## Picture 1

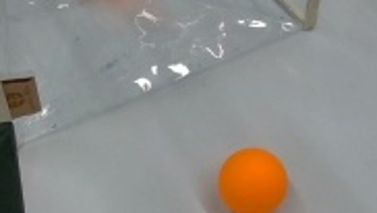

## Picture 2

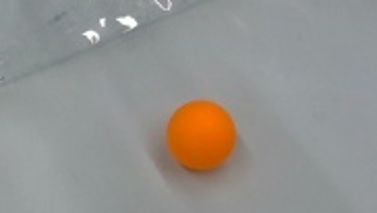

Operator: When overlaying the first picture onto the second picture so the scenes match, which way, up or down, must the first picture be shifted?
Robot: Up
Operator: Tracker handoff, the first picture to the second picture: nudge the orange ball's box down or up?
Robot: Up
